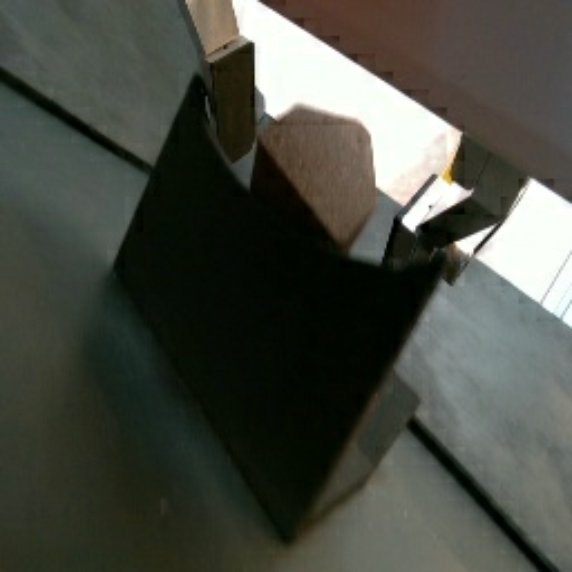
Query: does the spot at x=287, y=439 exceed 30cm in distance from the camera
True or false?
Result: false
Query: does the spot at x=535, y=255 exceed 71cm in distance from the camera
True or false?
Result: false
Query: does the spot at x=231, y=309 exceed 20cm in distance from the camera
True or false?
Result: false
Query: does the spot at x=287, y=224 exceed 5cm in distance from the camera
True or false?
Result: true
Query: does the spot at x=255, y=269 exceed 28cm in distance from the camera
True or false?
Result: false
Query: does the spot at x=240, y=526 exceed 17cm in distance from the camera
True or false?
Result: false
